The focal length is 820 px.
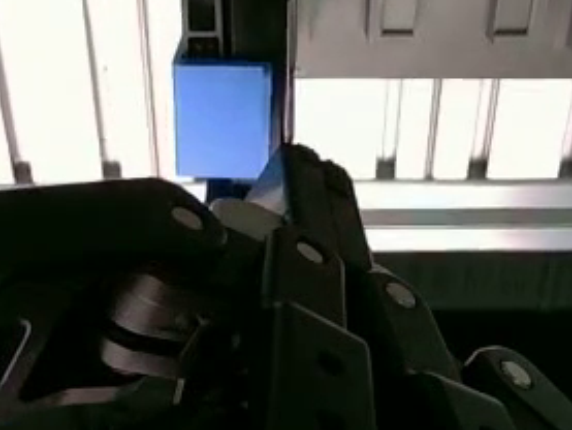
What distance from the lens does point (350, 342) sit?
3.91 inches

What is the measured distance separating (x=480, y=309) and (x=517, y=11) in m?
1.107

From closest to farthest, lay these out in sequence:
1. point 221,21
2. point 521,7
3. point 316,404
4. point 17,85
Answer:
point 316,404 → point 221,21 → point 521,7 → point 17,85

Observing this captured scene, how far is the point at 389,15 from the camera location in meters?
0.309

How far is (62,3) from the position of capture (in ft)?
1.052

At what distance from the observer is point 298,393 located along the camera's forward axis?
85 millimetres

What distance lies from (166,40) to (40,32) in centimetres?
5.1

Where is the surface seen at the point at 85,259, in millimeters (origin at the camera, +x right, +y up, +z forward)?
(-25, -5, 99)

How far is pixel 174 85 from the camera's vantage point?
172mm

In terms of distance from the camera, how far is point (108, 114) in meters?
0.345

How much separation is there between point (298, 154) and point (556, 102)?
0.716 ft

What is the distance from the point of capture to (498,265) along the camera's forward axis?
1.324 m

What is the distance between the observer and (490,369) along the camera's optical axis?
4.49 inches

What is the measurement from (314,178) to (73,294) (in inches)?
2.40

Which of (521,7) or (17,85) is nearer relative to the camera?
(521,7)

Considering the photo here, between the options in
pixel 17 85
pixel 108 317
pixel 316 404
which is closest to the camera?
pixel 316 404

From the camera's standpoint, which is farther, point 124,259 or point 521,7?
point 521,7

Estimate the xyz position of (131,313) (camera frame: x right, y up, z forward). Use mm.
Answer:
(-21, -13, 110)

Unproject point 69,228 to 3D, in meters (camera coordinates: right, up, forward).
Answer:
(-0.027, -0.002, 0.101)

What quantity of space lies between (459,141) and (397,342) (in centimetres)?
25.5

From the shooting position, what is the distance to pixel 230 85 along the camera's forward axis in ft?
0.563
